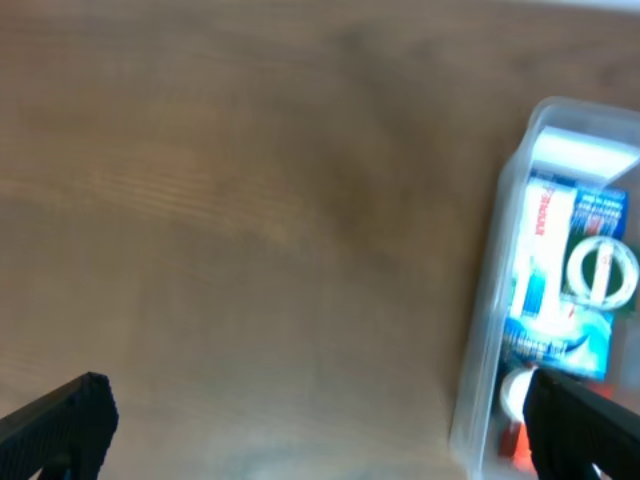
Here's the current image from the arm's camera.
### is the container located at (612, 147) left of the jaws
A: No
B: Yes
A

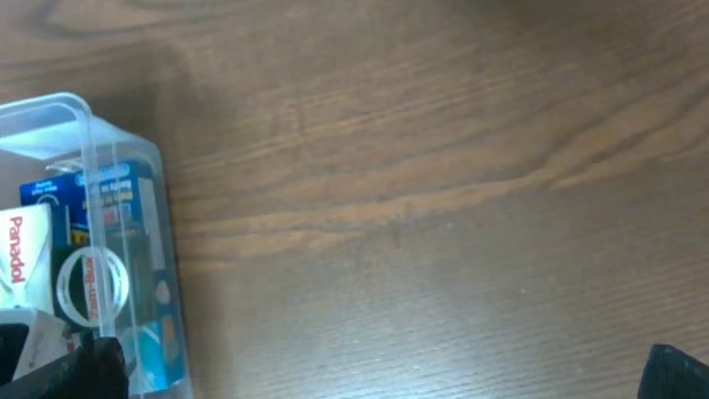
### is the container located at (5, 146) left of the jaws
A: No
B: Yes
B

